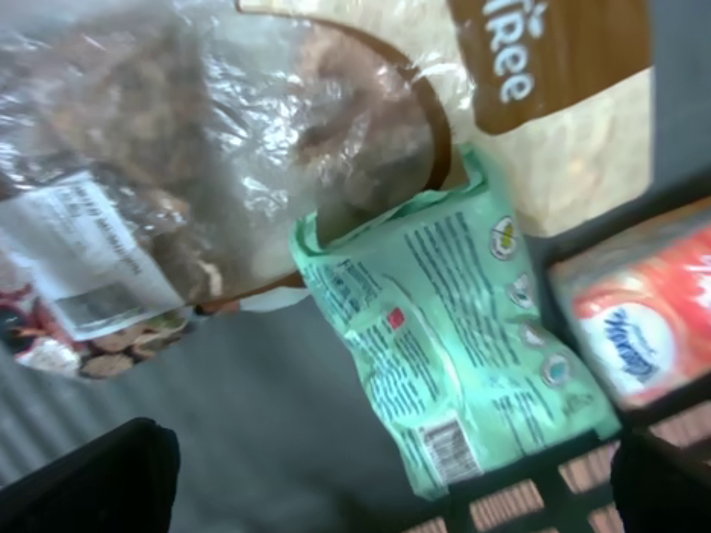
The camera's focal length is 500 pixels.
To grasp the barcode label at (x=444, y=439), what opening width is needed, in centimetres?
1.4cm.
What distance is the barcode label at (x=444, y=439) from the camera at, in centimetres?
17.7cm.
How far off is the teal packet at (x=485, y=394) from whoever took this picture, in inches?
6.7in.
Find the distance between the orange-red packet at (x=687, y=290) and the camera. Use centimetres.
16.1cm.
